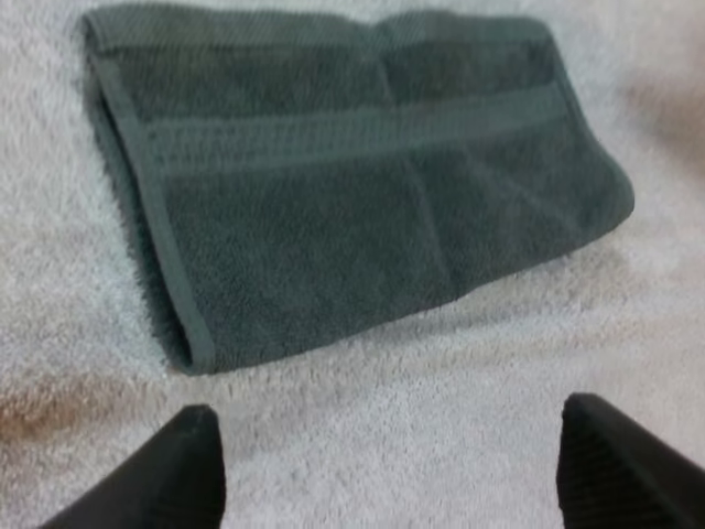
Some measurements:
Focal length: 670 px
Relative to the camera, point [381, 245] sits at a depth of 32.3 cm.
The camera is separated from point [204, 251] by 26.8 cm.
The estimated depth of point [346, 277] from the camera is 30.8 cm.
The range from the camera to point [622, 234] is 44.2 cm.
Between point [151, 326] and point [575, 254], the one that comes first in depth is point [151, 326].
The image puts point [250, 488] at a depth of 26.6 cm.
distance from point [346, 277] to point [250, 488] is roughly 10.0 cm
